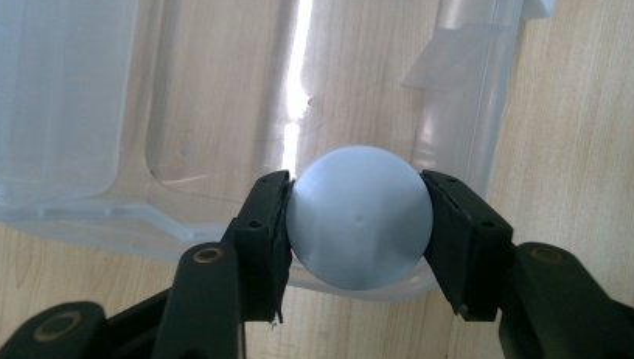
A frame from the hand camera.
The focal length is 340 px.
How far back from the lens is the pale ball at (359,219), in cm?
8.3
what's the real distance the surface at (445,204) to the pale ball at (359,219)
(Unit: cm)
2.1
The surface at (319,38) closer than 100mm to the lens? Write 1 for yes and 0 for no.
0
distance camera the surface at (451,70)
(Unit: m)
0.208
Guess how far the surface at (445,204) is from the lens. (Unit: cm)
8.3
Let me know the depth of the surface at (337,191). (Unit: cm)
8.4
